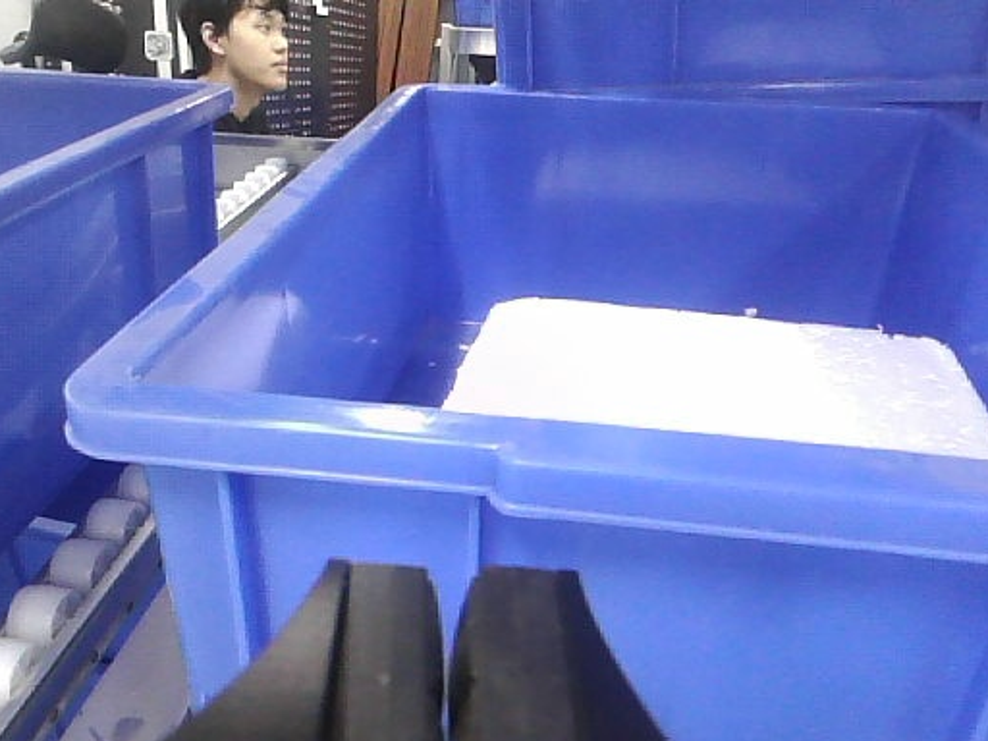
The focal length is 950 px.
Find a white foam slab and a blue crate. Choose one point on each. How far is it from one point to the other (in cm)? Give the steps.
White foam slab: at (732, 377), depth ≈ 45.8 cm
Blue crate: at (697, 521), depth ≈ 20.7 cm
Gap across the image ≈ 9.9 cm
Depth gap = 45.8 − 20.7 = 25.1 cm
Distance = √(gap across the image² + depth gap²) = √(9.9² + 25.1²) = 27.0 cm
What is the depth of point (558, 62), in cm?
65.2
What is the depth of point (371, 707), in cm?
8.8
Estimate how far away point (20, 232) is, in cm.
43.0
